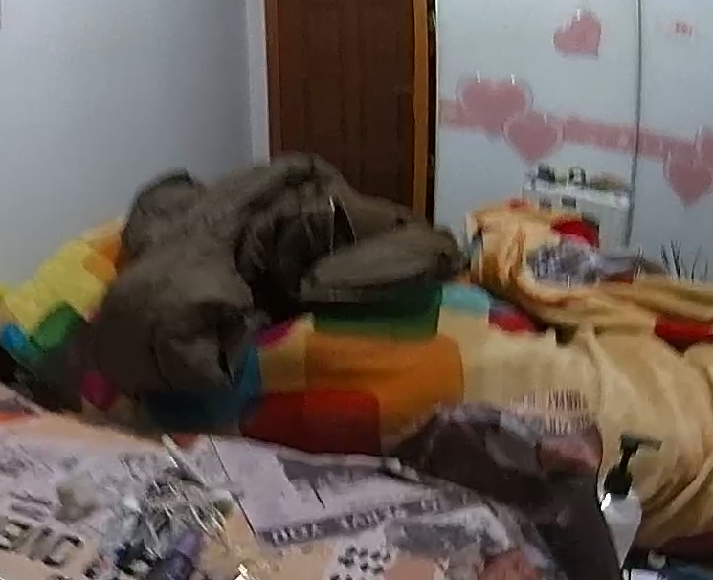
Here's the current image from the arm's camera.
Pixel (673,143) has a depth from the camera of 198.7 centimetres.
In this image, the depth of pixel (59,14) is roughly 163.7 centimetres.
The extra depth of pixel (72,314) over pixel (602,574) is 42.2 centimetres.
A string stretched from pixel (602,574) to pixel (59,14) would measure 204.3 centimetres.
Looking at pixel (236,318) and pixel (217,141), what sits nearer the lens is pixel (236,318).
Pixel (184,378) appears at a camera distance of 61.0 centimetres.
